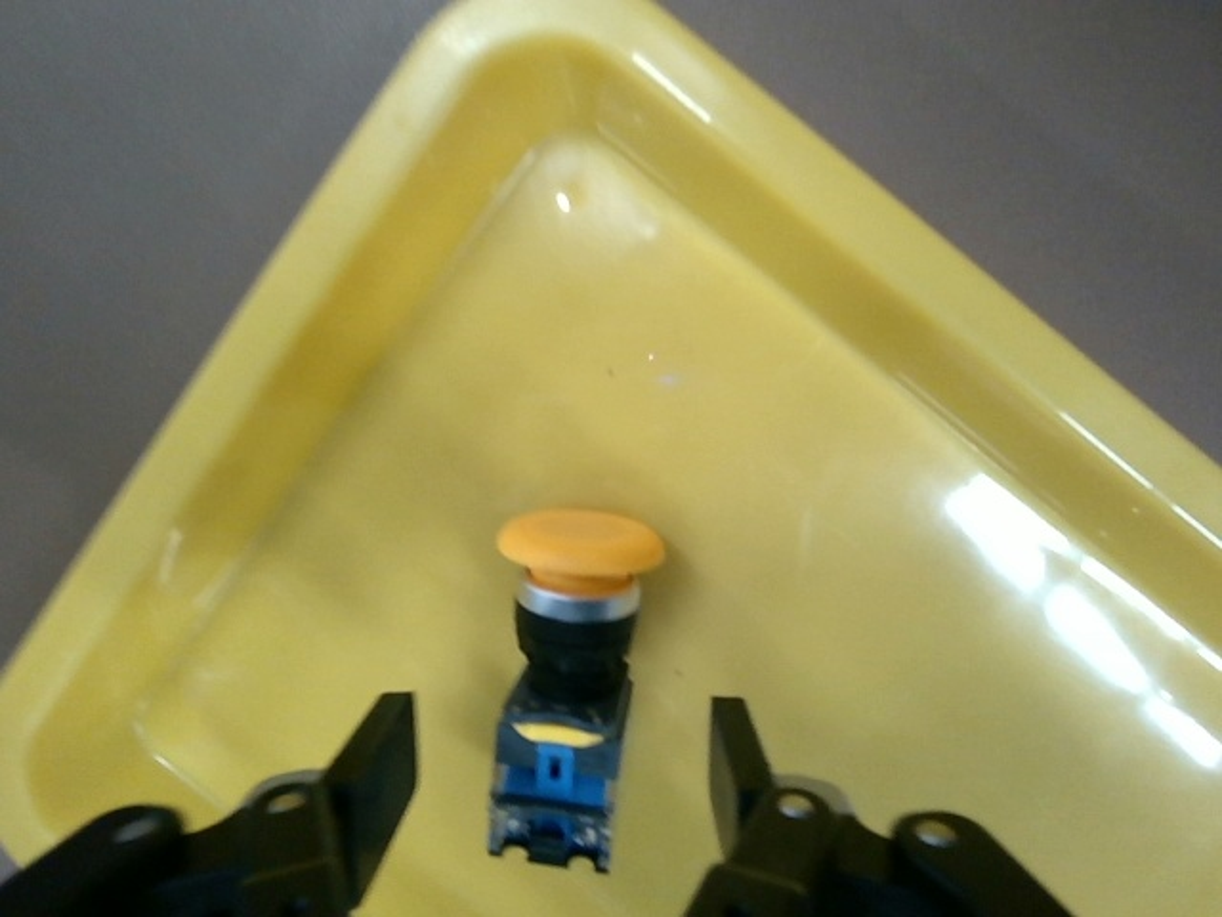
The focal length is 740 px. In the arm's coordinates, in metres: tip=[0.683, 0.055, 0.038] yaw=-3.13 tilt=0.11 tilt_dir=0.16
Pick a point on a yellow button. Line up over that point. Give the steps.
Yellow button: at (568, 717)
Where the gripper would land: (567, 730)
Offset right in the image ≈ 0.001 m
Offset up in the image ≈ 0.003 m
Image right, in the arm's axes = (cos(yaw), sin(yaw)) = (cos(-3.13), sin(-3.13)) = (-1.000, -0.012)
Image up, in the arm's axes = (-sin(yaw), cos(yaw)) = (0.012, -1.000)
Move = offset right × image right + offset up × image up = 0.001 × (-1.000, -0.012) + 0.003 × (0.012, -1.000) = (-0.001, -0.003) m
Goal = tip + move = (0.683, 0.055) + (-0.001, -0.003) = (0.682, 0.052) m
Distance to move = √((-0.001)² + (-0.003)²) = 0.003 m
Lined up before the move (within 0.02 m)? 0.003 < 0.02, so yes
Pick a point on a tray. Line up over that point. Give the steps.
Tray: at (858, 323)
Where the gripper would land: (567, 730)
Offset right in the image ≈ 0.067 m
Offset up in the image ≈ 0.089 m
Image right, in the arm's axes = (cos(yaw), sin(yaw)) = (cos(-3.13), sin(-3.13)) = (-1.000, -0.012)
Image up, in the arm's axes = (-sin(yaw), cos(yaw)) = (0.012, -1.000)
Move = offset right × image right + offset up × image up = 0.067 × (-1.000, -0.012) + 0.089 × (0.012, -1.000) = (-0.066, -0.090) m
Goal = tip + move = (0.683, 0.055) + (-0.066, -0.090) = (0.617, -0.035) m
Distance to move = √((-0.066)² + (-0.090)²) = 0.112 m
Lined up before the move (within 0.02 m)? 0.112 ≥ 0.02, so no
